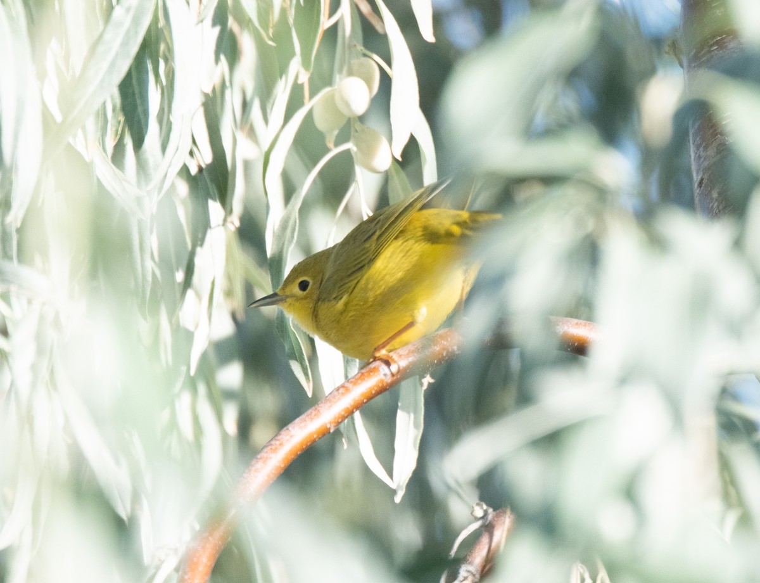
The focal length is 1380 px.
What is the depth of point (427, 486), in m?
0.532
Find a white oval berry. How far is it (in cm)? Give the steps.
Pixel: (372, 149)
Opposite edges: (360, 127), (384, 171)
Apparent size = sqrt((384 - 360)**2 + (171 - 127)**2) = 50 px
Physical size ~ 1.5 cm
Distance = focal length * physical size / apparent size = 1380 * 1.5 / 50 = 41.4 cm
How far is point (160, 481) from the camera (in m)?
0.433
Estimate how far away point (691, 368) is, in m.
0.295
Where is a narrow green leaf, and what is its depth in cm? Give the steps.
Pixel: (294, 203)
Opposite edges: (276, 288), (316, 94)
Apparent size = sqrt((316 - 276)**2 + (288 - 94)**2) = 198 px
Physical size ~ 5.9 cm
Distance = focal length * physical size / apparent size = 1380 * 5.9 / 198 = 41.1 cm
